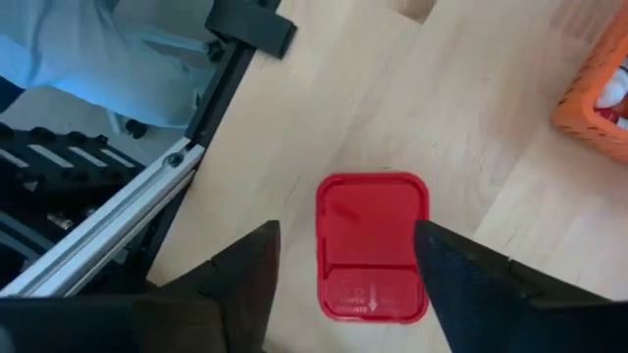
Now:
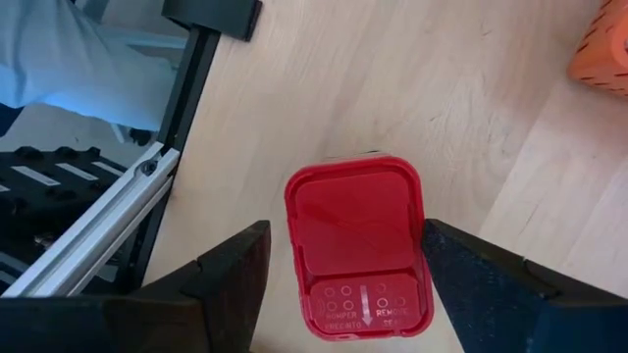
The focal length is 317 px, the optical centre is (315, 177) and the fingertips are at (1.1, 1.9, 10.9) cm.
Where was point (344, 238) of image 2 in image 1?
[362, 235]
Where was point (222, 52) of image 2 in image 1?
[255, 65]
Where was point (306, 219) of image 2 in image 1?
[332, 216]
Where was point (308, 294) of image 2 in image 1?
[325, 279]
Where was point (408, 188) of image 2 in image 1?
[419, 200]
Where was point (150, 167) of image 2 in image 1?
[176, 159]
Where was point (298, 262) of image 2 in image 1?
[321, 251]
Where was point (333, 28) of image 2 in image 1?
[356, 59]
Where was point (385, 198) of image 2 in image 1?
[399, 205]
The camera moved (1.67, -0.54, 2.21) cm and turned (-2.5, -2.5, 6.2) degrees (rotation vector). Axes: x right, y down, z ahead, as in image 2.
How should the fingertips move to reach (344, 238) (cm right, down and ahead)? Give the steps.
Same point in image 1: (362, 235)
Lens distortion: small
Without the rotation = (362, 235) rotated by (2.5, 2.5, -6.2) degrees = (381, 215)
Disparity in x = 381 − 344 = 37 px
Pixels from centre = 381 − 315 = 66 px
Depth = (focal length × move right − pixels from centre × move ahead) / disparity = (317 × 1.67 − 66 × 2.21) / 37 = (529.39 − 145.86) / 37 = 383.53 / 37 = 10.4 cm
Right of the camera = (x − centre x) × depth / focal length = (344 − 315) × 10.4 / 317 = 1.0 cm
Down from the camera = (y − centre y) × depth / focal length = (238 − 177) × 10.4 / 317 = 2.0 cm
Offset = (right, down, depth) − fingertips = (1.0, 2.0, 10.4) − (1.1, 1.9, 10.9) = (-0.1, 0.1, -0.5) cm
Would closing now pinch that exact spot? yes
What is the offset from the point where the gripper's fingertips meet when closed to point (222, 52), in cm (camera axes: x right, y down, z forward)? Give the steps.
Same point in image 1: (255, 65)
Lens distortion: small
Without the rotation = (255, 65) rotated by (2.5, 2.5, -6.2) degrees = (256, 57)
Disparity in x = 256 − 222 = 34 px
Pixels from centre = 256 − 315 = -59 px
Depth = (focal length × move right − pixels from centre × move ahead) / disparity = (317 × 1.67 − (-59) × 2.21) / 34 = (529.39 − (-130.39)) / 34 = 659.78 / 34 = 19.4 cm
Right of the camera = (x − centre x) × depth / focal length = (222 − 315) × 19.4 / 317 = -5.7 cm
Down from the camera = (y − centre y) × depth / focal length = (52 − 177) × 19.4 / 317 = -7.6 cm
Offset = (right, down, depth) − fingertips = (-5.7, -7.6, 19.4) − (1.1, 1.9, 10.9) = (-6.8, -9.5, 8.5) cm
Would closing now pinch that exact spot? no
